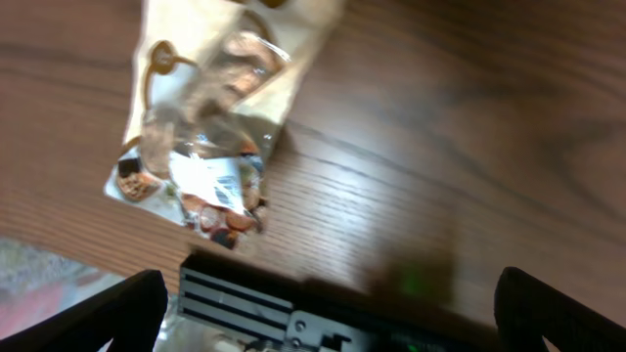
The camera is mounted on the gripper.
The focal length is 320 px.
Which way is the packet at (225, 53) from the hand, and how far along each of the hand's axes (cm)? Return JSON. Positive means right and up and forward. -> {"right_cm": -5.1, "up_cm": 5.6, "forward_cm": 12.3}
